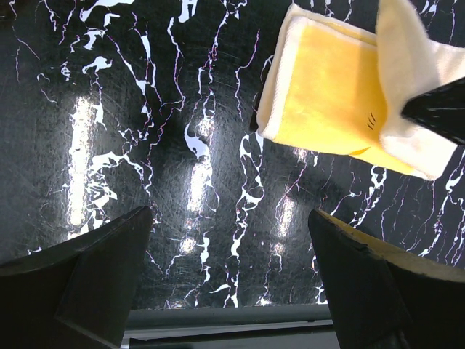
Operator: How far must the jaws travel forward to reach the level of the towel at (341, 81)? I need it in millimetres.
Robot: 165 millimeters ahead.
Operator: gripper has to go right for the towel? (yes/no)
Robot: Yes.
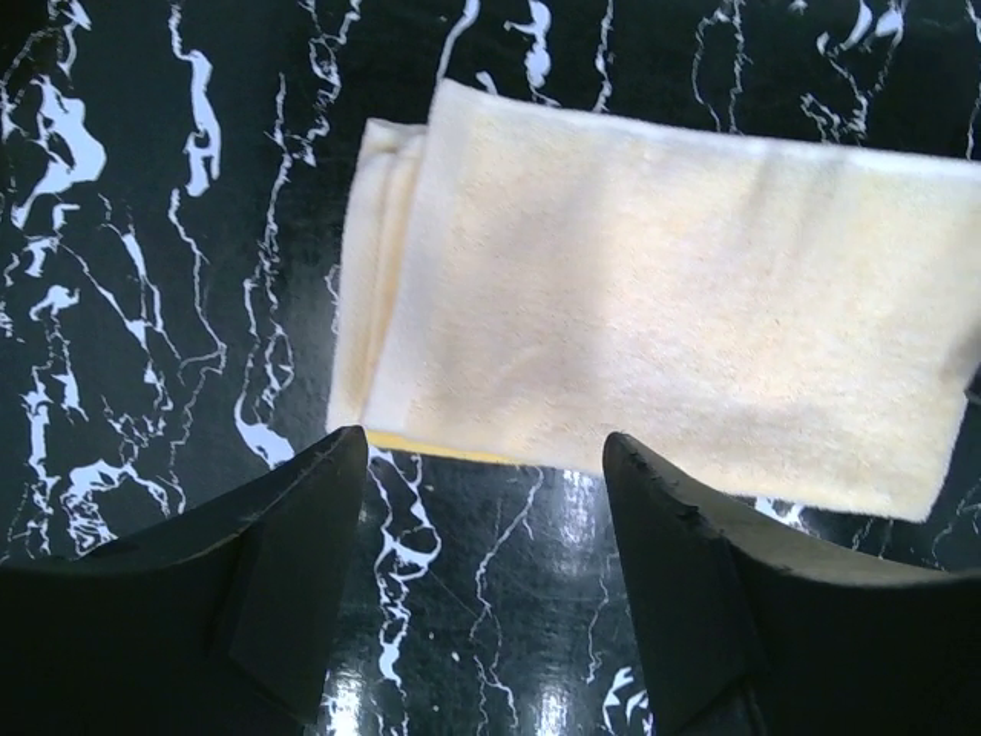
Operator: How far must the jaws travel forward to reach the level of the towel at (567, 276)? I need it in millimetres.
Robot: 86 millimeters ahead.
Operator: gripper has to go right for the towel? (yes/no)
Robot: Yes.
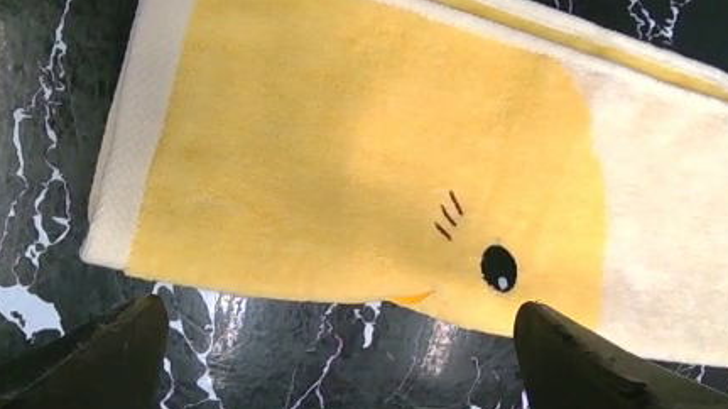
Operator: How far must the jaws travel forward to reach the level of the towel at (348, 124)? I need it in millimetres.
Robot: 88 millimeters ahead.
